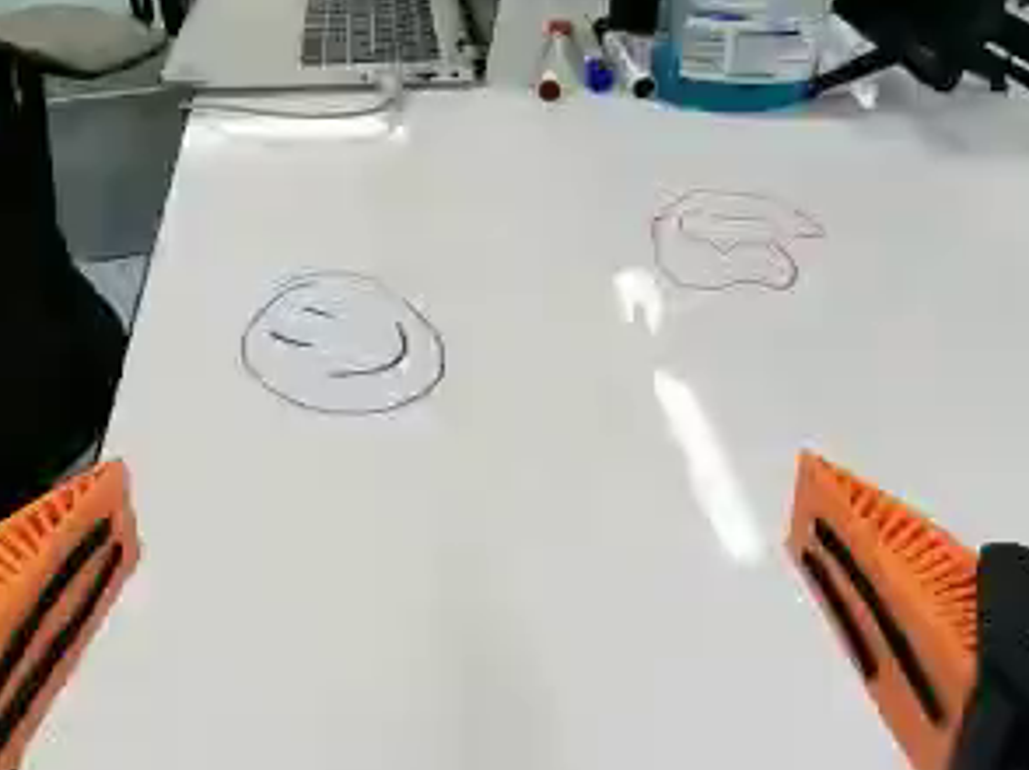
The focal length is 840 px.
Told to pick the object farther left in the photo, which should the robot choose: the spray bottle located at [747, 5] or the dark scribble located at [344, 341]?
the dark scribble
If a laser pointer held at the dark scribble located at [344, 341] put its dot on the spray bottle located at [747, 5], in which direction across the image was it shining, left or right?
right
Would the marker pens located at [600, 68] need a longer hook than the dark scribble located at [344, 341] to pull it in to the camera?
yes
